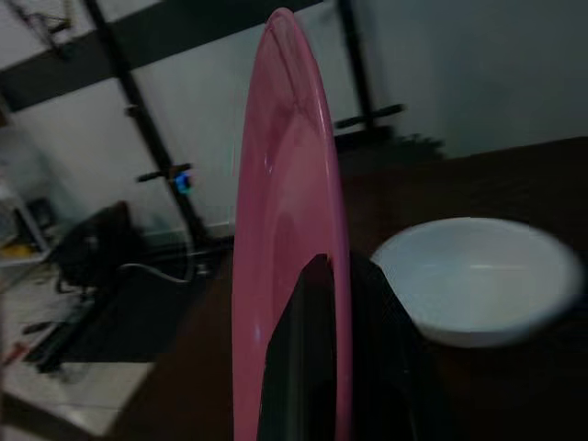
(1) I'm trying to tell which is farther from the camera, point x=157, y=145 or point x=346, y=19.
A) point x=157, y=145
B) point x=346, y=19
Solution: A) point x=157, y=145
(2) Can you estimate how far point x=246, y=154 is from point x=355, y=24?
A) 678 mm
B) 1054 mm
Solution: B) 1054 mm
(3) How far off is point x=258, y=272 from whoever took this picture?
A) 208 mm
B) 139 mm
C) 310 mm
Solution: A) 208 mm
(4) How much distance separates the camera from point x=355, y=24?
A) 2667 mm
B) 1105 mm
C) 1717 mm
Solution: B) 1105 mm
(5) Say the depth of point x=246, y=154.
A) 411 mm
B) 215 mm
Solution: B) 215 mm
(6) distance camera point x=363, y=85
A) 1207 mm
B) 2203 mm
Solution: A) 1207 mm
